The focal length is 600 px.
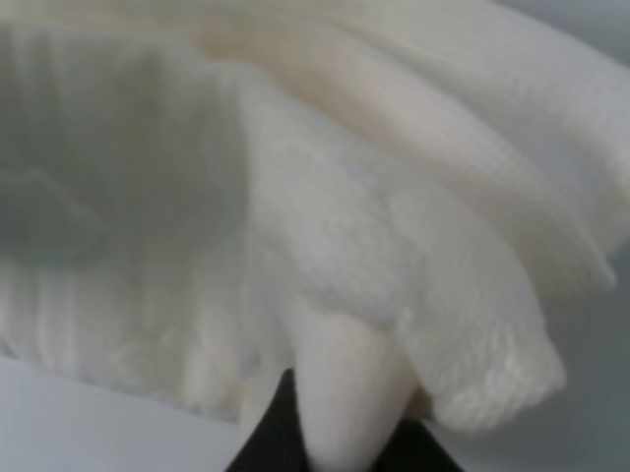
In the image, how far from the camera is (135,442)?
0.23 m

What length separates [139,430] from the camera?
0.23 meters

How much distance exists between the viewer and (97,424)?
23.8 cm
